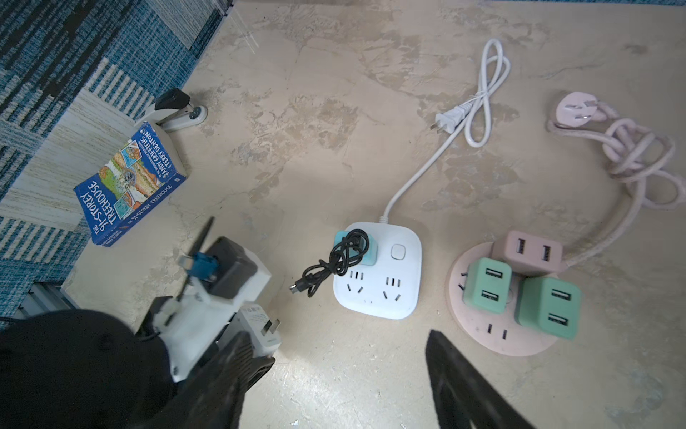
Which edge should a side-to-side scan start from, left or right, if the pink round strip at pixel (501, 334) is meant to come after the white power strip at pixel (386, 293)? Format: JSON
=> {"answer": "left"}
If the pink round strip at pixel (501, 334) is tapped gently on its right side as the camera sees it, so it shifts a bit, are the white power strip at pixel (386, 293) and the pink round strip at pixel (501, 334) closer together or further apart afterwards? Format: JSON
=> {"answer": "closer together"}
